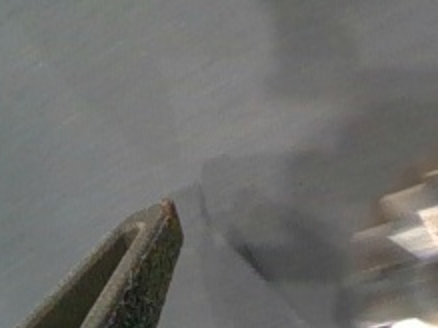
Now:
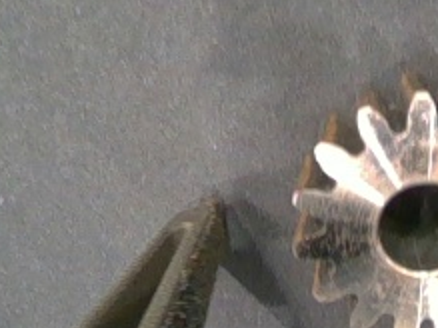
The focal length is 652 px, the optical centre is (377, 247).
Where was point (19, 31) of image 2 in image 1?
[136, 87]
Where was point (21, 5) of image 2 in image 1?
[139, 65]
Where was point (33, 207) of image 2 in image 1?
hidden
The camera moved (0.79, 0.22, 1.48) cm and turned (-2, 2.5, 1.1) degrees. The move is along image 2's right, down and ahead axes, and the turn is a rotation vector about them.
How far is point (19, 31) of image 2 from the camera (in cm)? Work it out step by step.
Same point in image 1: (136, 87)
Lens distortion: too large to triangulate
Estimated depth ~ 11.5 cm
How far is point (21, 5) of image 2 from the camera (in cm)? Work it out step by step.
Same point in image 1: (139, 65)
Lens distortion: too large to triangulate
Estimated depth ~ 11.4 cm
